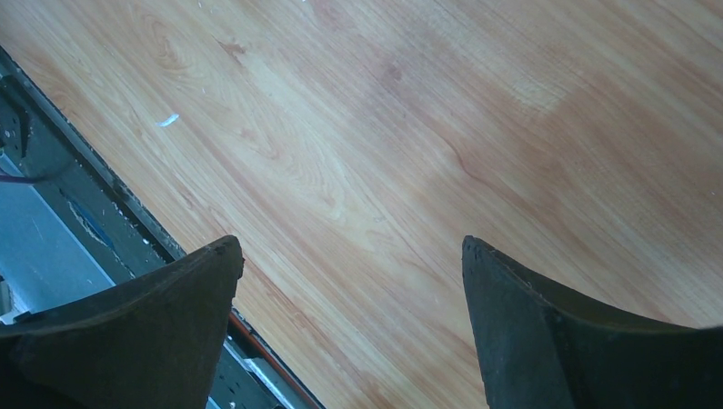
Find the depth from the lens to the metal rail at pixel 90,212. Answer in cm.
43.1 centimetres from the camera.
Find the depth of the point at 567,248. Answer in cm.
17.9 centimetres from the camera.
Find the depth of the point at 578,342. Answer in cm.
6.5 centimetres from the camera.
